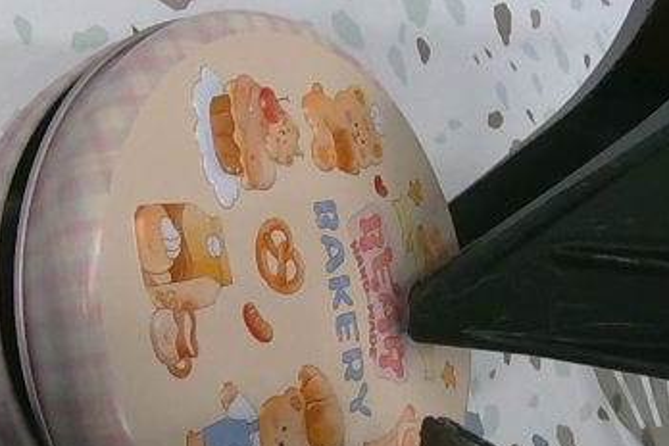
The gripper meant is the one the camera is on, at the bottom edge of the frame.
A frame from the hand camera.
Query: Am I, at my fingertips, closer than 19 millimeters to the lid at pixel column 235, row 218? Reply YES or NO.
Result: NO
